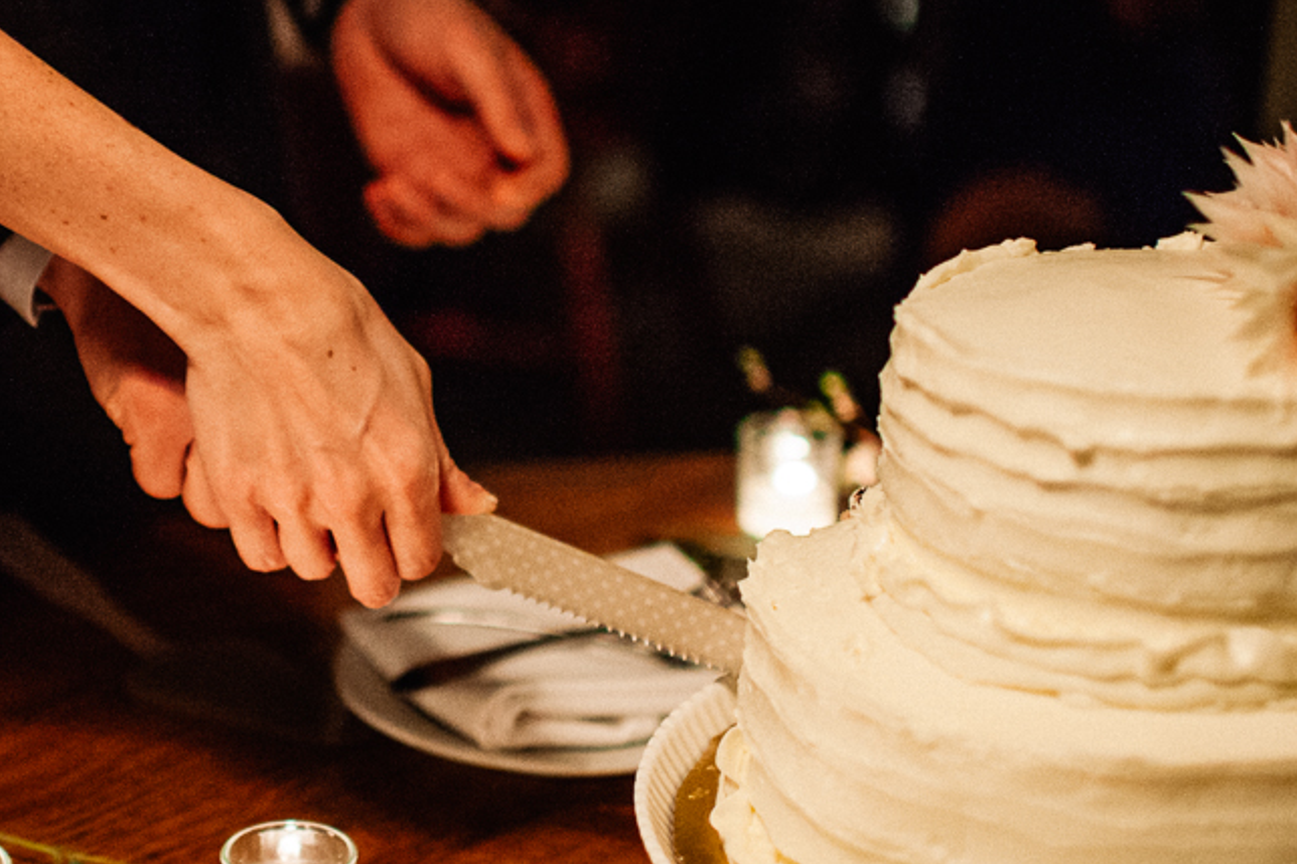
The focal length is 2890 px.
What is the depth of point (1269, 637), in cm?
82.0
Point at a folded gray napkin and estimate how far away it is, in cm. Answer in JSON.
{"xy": [536, 673], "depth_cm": 116.8}
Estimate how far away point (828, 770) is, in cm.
86.4
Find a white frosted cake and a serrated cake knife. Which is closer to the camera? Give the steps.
White frosted cake: pixel (1163, 649), depth ≈ 82.1 cm
Serrated cake knife: pixel (601, 593), depth ≈ 104.3 cm
Comparison: 82.1 < 104.3
Closer to the camera: white frosted cake
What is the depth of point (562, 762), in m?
1.123
